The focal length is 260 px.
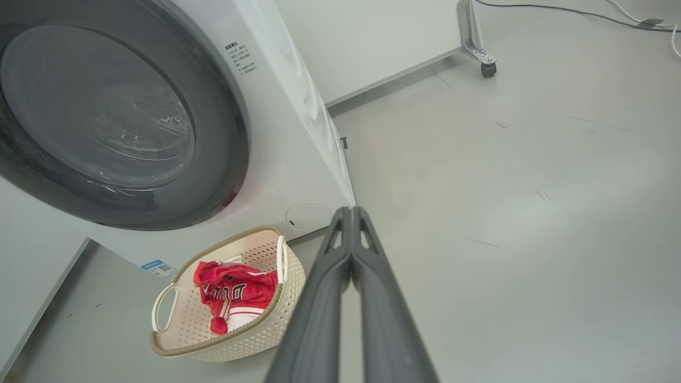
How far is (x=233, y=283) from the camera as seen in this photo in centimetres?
44.4

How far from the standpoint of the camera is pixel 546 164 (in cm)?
48.1
